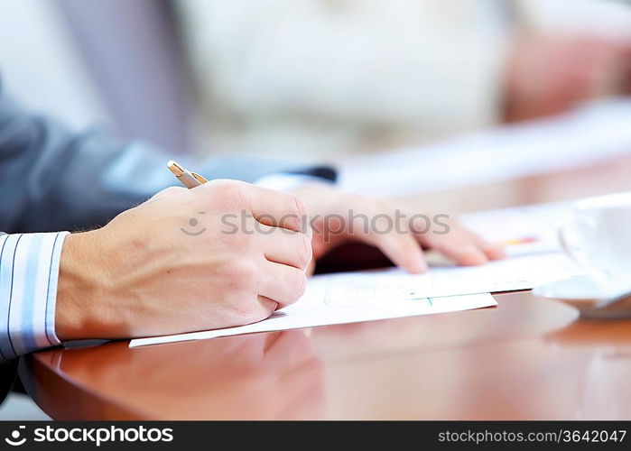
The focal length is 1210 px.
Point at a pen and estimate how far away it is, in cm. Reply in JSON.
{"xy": [185, 175], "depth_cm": 51.1}
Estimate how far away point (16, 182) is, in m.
0.66
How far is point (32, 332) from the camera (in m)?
0.48
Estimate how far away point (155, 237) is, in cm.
48.3
